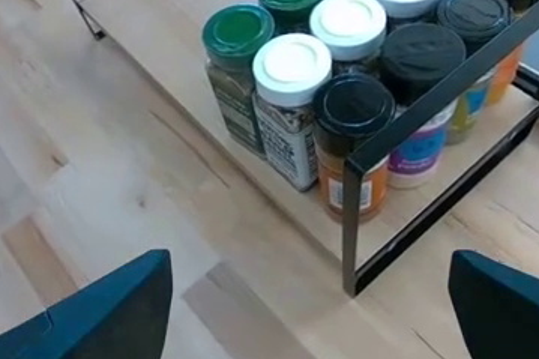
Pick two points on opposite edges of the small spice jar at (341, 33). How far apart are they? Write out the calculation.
True size ~ 4.1 cm
Endpoints: (313, 33), (385, 33)
Apparent size = 385 - 313 = 72 px
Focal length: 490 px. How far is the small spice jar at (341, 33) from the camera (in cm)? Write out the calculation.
Depth = focal length * true size / apparent size = 490 * 4.1 / 72 = 27.9 cm
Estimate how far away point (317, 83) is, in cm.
26.6
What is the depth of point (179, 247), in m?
0.398
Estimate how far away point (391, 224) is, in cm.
33.4
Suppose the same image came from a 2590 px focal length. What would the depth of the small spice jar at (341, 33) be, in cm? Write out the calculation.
Depth = focal length * true size / apparent size = 2590 * 4.1 / 72 = 147.5 cm
